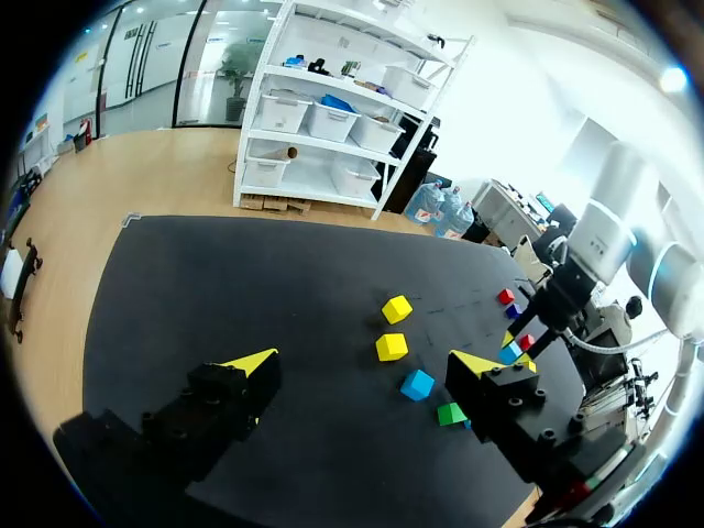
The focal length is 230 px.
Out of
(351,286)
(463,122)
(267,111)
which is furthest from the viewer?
(463,122)

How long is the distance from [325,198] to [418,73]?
130.7 cm

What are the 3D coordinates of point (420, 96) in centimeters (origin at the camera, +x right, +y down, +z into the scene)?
(36.5, -108.4, 112.4)

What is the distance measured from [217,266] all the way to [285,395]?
20.3 cm

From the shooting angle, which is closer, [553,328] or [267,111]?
[553,328]

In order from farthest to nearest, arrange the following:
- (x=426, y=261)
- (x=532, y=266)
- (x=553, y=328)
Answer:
(x=532, y=266)
(x=426, y=261)
(x=553, y=328)

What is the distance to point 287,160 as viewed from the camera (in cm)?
127.6

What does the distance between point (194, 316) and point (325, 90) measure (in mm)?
1701

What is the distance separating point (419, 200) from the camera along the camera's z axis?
2030 mm

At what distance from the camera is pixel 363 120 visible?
1.284m

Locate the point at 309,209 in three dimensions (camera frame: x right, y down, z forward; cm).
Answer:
(-39.3, -44.2, 165.4)

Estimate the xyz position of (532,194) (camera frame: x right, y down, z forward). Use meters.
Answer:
(2.341, -1.028, 2.429)

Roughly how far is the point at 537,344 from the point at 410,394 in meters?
0.221

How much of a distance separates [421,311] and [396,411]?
0.620 ft

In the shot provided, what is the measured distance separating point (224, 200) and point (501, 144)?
2.756 metres

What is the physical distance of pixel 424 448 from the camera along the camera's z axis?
0.232m

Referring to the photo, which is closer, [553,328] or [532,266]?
[553,328]

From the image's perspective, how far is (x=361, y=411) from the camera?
9.67 inches

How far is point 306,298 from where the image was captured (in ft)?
1.067

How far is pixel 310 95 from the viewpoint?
4.230ft

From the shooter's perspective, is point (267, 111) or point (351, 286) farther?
point (267, 111)

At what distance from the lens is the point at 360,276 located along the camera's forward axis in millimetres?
398

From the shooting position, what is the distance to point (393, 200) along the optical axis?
197.8 centimetres
